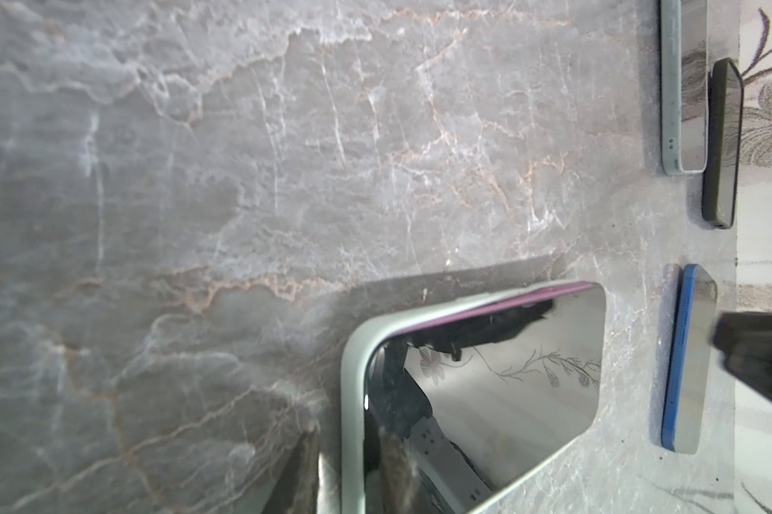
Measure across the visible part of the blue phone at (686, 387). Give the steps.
Physical size ≈ 14.7 cm
Edge pixels: (678, 452), (701, 268)
Size in pixels = √((701 - 678)² + (452 - 268)²) = 185 px
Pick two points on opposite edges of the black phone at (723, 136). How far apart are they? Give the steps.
Physical size ≈ 15.7 cm
Edge pixels: (717, 227), (729, 58)
Size in pixels = √((729 - 717)² + (227 - 58)²) = 169 px
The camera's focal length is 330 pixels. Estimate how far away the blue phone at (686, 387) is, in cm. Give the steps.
Depth = focal length · physical size / size in pixels = 330 · 14.7 / 185 = 26.2 cm
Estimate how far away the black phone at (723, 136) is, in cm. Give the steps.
Depth = focal length · physical size / size in pixels = 330 · 15.7 / 169 = 30.7 cm
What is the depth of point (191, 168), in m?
0.081
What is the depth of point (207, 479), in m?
0.084
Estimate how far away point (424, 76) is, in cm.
12.2
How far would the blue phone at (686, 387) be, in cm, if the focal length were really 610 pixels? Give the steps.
Depth = focal length · physical size / size in pixels = 610 · 14.7 / 185 = 48.5 cm
